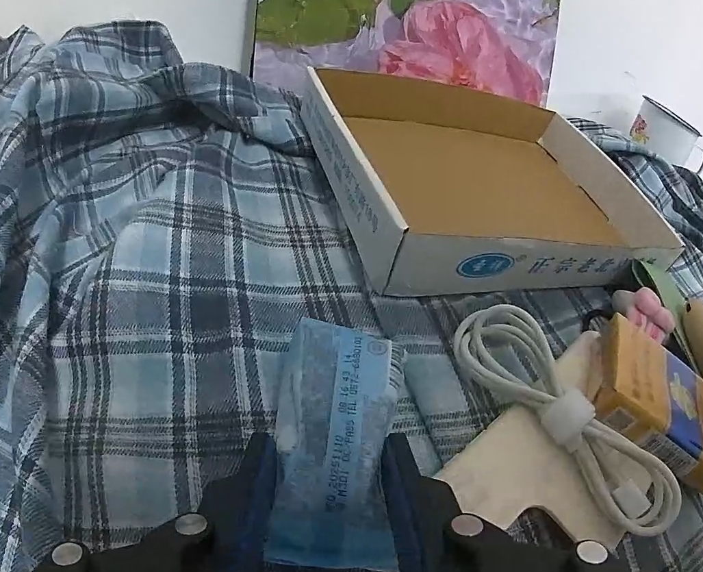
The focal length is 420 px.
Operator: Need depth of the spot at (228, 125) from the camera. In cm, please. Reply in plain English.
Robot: From where the picture was taken, the spot at (228, 125) is about 25.9 cm away.
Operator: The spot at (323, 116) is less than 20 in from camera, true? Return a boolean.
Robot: true
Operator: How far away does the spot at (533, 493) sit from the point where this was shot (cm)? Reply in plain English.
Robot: From the viewpoint of this photo, the spot at (533, 493) is 12.2 cm away.
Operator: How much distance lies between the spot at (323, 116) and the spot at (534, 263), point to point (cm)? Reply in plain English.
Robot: The real-world distance between the spot at (323, 116) and the spot at (534, 263) is approximately 14.0 cm.
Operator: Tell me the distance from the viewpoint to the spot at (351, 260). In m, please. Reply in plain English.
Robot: The spot at (351, 260) appears at a camera distance of 0.209 m.
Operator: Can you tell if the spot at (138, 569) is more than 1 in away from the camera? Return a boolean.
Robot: true
